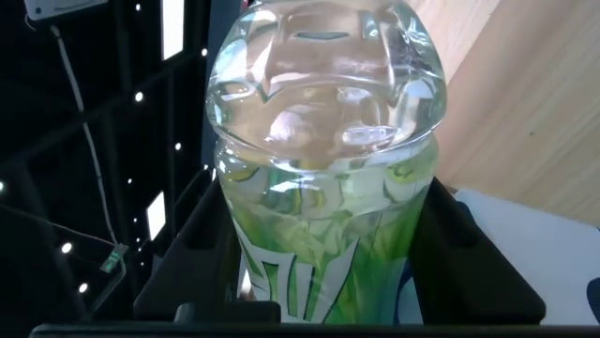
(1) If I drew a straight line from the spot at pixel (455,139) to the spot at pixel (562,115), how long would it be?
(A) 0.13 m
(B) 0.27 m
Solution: (A) 0.13 m
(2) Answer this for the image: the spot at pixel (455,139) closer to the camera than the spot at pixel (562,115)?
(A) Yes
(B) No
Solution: (B) No
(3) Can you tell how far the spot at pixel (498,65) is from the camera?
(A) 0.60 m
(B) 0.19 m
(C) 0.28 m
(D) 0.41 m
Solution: (C) 0.28 m
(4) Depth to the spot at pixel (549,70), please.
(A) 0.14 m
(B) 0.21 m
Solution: (B) 0.21 m
